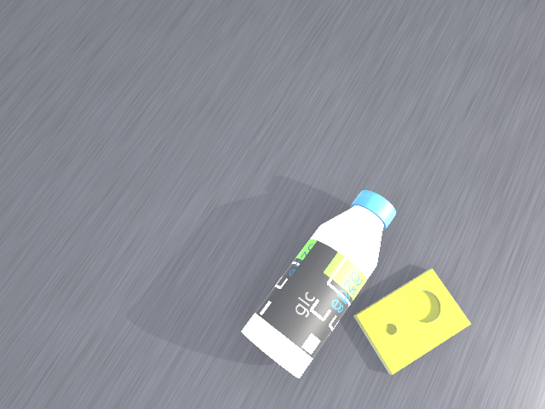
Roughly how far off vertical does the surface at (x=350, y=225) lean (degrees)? 61°
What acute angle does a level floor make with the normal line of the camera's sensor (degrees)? 72°
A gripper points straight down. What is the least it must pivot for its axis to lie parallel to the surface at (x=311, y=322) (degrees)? 67°
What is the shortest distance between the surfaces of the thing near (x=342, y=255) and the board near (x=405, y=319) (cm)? 1.2 cm
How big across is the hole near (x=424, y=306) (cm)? 2.3 cm
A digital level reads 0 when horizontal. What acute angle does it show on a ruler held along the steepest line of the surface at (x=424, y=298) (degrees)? 0°
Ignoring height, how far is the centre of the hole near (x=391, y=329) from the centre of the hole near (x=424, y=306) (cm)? 2.9 cm
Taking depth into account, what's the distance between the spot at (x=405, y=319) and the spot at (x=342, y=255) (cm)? 7.3 cm
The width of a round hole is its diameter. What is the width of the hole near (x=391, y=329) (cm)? 0.8 cm
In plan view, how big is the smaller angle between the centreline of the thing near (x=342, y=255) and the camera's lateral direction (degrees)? 53°
